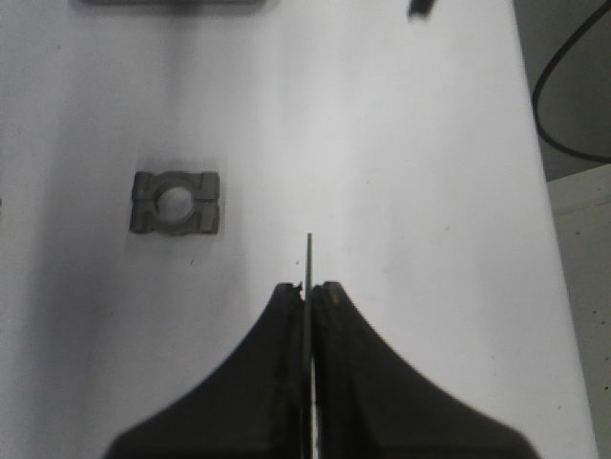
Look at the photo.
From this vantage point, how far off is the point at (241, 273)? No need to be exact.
Close to 29 cm.
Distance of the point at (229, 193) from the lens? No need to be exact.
About 31 cm.
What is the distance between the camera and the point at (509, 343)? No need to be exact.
Depth: 28 cm.
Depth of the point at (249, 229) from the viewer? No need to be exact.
Looks like 30 cm.
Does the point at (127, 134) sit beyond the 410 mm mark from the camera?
No
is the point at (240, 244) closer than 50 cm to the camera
Yes
